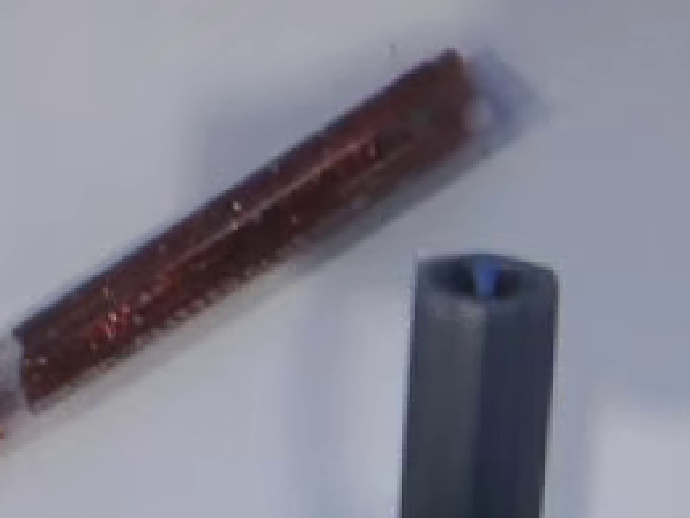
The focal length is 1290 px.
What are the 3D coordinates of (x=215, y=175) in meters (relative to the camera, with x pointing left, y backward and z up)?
(0.022, -0.223, 0.014)

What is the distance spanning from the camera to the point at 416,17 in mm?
215

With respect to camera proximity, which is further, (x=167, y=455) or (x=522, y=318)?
(x=167, y=455)

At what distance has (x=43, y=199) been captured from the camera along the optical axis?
230 millimetres

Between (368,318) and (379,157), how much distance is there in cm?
2.8

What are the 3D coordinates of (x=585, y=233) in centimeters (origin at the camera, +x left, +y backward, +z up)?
(-3.9, -20.9, 0.4)

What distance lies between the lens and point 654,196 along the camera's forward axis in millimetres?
207

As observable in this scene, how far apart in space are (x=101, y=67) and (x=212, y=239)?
0.128ft

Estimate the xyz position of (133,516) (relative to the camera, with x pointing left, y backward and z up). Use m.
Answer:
(0.037, -0.227, -0.045)

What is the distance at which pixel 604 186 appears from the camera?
20.8 cm

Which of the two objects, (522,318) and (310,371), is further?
(310,371)

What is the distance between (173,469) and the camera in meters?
0.225

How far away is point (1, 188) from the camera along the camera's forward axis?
0.232 metres

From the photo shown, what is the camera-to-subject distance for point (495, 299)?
0.098m

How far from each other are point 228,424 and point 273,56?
2.45 inches

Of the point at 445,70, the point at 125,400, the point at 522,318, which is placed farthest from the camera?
the point at 125,400

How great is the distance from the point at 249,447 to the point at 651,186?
8.1cm

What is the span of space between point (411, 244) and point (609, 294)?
0.034 m

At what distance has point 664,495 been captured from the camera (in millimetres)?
206

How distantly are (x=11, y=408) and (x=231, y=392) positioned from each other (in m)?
0.035

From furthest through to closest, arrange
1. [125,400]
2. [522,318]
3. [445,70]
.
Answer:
1. [125,400]
2. [445,70]
3. [522,318]

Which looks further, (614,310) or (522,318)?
(614,310)

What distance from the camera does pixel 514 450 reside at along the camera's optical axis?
10.1 centimetres
